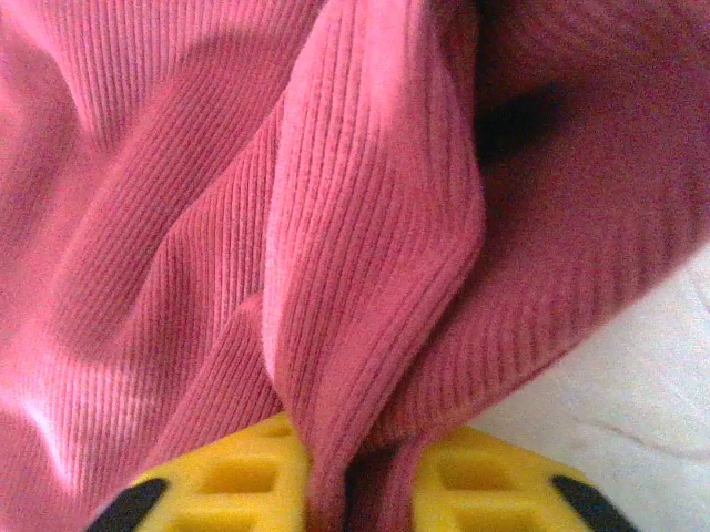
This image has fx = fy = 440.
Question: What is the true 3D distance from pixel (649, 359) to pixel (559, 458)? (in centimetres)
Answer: 2.5 cm or so.

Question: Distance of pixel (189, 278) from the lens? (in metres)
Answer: Depth: 0.108 m.

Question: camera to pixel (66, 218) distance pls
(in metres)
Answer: About 0.128 m from the camera.

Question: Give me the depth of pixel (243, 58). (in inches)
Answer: Pixel (243, 58) sits about 4.1 in away.

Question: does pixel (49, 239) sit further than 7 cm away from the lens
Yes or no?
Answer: Yes.

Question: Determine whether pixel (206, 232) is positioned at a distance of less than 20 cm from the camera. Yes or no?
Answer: Yes.

